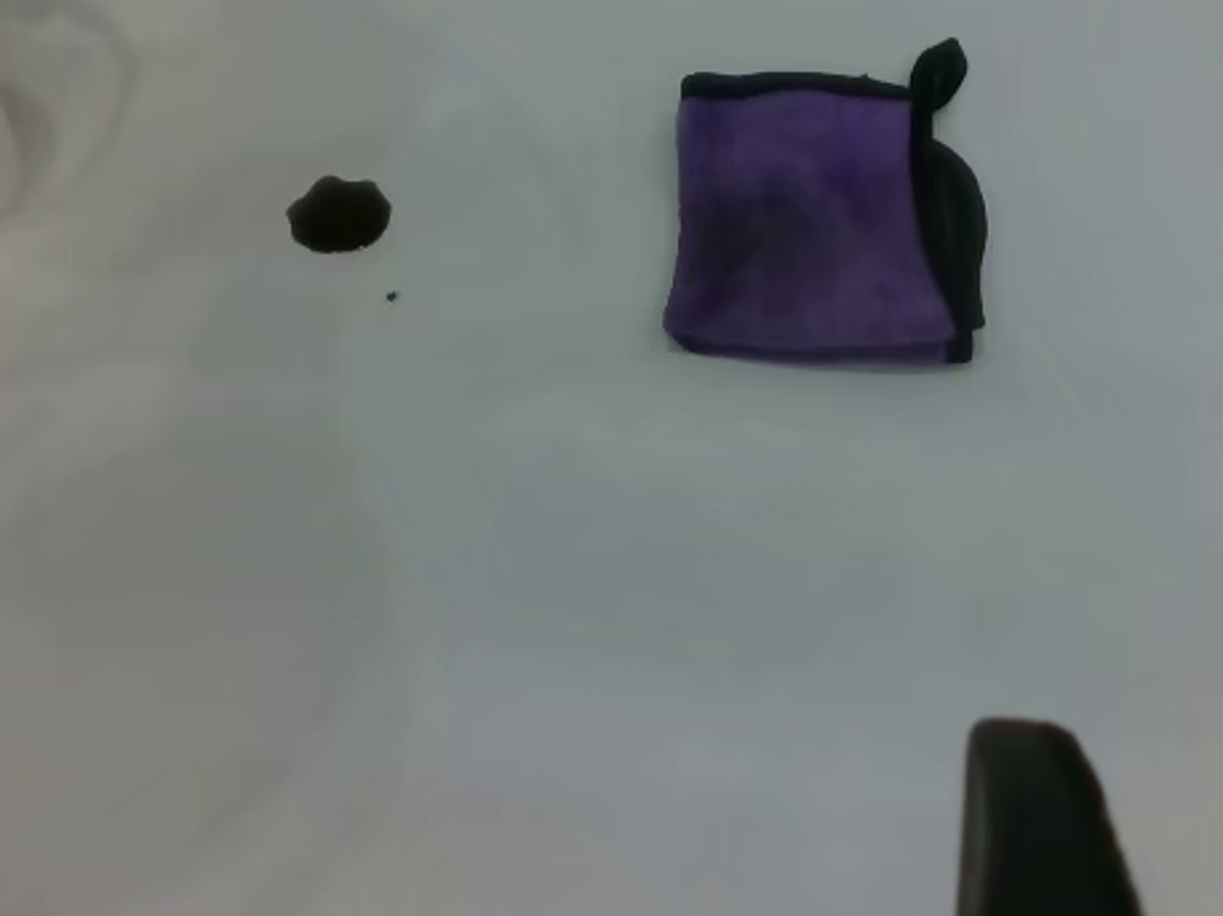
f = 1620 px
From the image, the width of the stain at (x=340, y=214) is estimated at 4 centimetres.
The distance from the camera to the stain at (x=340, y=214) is 61 centimetres.
